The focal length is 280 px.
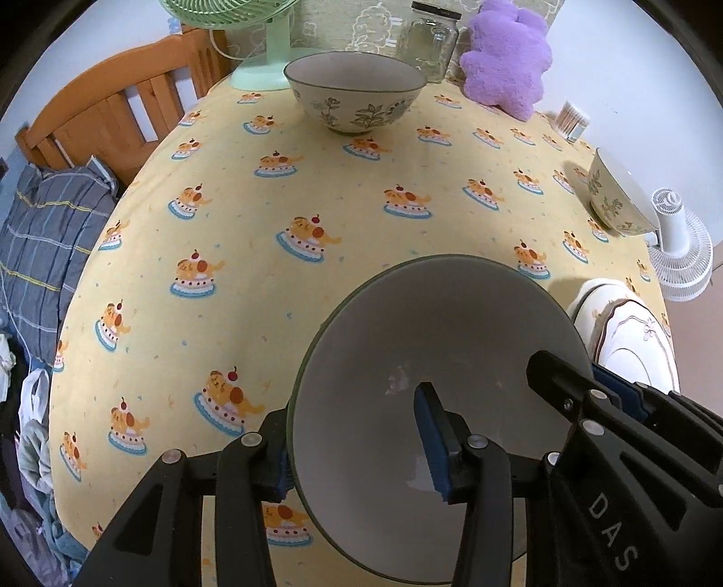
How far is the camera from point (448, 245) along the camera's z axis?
193 millimetres

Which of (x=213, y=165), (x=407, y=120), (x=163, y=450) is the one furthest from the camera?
(x=407, y=120)

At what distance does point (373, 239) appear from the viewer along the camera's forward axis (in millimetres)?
186

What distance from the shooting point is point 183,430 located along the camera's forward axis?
5.08 inches

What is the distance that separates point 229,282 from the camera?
164 millimetres

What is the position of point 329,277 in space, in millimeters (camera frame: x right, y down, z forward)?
(-22, -24, 173)

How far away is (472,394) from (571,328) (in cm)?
5.9

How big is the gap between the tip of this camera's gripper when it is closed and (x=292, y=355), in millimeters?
48

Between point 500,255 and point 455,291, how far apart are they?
0.384ft

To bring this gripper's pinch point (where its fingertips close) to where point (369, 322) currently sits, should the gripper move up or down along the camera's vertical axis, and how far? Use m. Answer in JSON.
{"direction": "up", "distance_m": 0.032}

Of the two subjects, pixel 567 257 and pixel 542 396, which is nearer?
pixel 542 396

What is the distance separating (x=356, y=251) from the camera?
18.1cm

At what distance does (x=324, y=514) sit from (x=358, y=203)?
194 millimetres

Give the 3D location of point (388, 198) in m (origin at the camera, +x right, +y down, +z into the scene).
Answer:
(0.019, -0.090, 0.202)

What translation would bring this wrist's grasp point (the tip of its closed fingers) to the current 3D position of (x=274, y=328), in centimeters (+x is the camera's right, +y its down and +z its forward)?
(-5.3, -2.7, 2.7)

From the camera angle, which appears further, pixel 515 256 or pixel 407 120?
pixel 407 120

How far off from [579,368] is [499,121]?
0.369 metres

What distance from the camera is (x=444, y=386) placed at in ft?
0.430

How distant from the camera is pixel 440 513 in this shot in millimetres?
101

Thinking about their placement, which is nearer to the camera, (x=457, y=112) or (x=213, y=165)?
(x=213, y=165)

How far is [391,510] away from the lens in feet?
0.315

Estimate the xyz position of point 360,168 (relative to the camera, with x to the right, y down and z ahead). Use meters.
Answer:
(-0.003, -0.124, 0.211)

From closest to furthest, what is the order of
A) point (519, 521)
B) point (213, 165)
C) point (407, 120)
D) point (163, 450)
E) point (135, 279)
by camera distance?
point (519, 521) → point (163, 450) → point (135, 279) → point (213, 165) → point (407, 120)

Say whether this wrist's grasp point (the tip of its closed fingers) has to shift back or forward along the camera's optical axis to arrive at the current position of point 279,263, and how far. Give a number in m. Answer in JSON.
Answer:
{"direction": "forward", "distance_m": 0.042}

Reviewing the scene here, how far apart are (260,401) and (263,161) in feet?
0.638

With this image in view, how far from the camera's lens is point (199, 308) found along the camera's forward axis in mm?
155

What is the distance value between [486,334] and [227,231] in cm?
17.8
